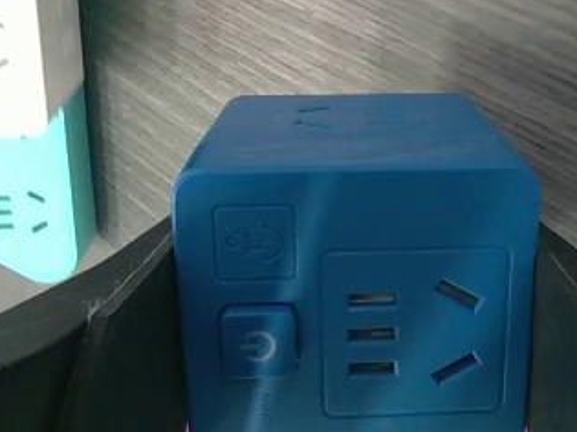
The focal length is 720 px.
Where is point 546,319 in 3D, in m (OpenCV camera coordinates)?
(0.040, 0.016, 0.110)

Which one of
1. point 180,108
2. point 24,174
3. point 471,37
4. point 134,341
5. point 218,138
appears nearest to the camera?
point 134,341

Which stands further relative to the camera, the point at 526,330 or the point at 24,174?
the point at 24,174

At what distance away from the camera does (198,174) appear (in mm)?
113

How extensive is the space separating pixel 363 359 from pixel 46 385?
0.179 feet

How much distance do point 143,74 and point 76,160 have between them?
0.183 feet

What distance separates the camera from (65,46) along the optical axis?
26.0 centimetres

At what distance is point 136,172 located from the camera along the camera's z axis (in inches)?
12.19

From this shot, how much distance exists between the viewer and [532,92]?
16.3 cm

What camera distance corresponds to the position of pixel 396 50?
189mm

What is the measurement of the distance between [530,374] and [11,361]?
8.1 cm

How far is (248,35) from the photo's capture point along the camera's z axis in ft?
0.760

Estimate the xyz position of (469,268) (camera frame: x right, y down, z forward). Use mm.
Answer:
(28, 8, 111)

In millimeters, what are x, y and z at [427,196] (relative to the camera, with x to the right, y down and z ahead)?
(21, -3, 108)

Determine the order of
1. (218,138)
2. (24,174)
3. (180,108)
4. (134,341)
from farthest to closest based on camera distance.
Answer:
(24,174) → (180,108) → (218,138) → (134,341)

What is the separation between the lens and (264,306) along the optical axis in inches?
4.55

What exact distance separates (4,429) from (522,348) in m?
0.078

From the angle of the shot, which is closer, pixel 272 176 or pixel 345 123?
pixel 272 176

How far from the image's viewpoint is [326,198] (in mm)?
109

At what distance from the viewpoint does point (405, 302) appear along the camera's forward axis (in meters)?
0.114

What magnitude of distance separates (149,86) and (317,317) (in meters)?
0.189

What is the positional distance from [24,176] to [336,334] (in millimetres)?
228

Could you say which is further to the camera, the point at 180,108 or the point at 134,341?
the point at 180,108
